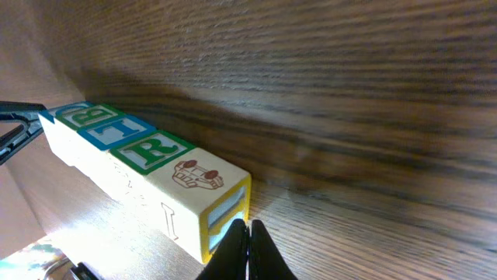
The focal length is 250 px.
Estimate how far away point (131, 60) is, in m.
0.128
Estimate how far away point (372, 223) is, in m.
0.080
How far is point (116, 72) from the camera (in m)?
0.142
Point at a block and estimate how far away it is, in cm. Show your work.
Location: (194, 187)
Opposite edges: (150, 219), (206, 151)
Apparent size = √((206 − 150)² + (219 − 151)²) = 88 px
Real size ≈ 3.6 cm
Depth = focal length × real size / apparent size = 250 × 3.6 / 88 = 10.2 cm
